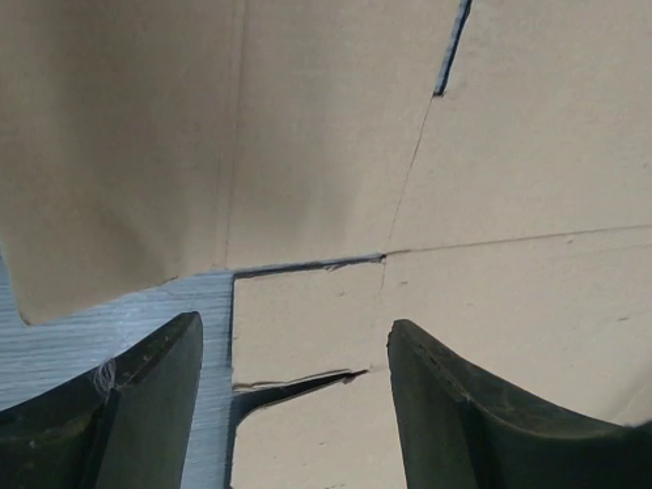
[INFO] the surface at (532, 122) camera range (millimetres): 180
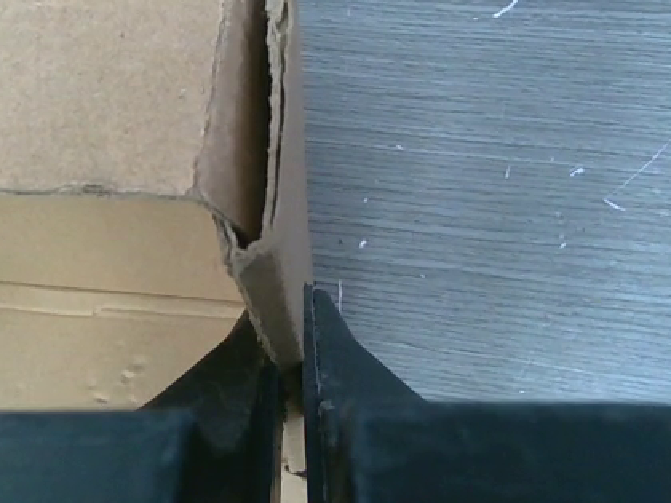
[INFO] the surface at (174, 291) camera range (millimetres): 227
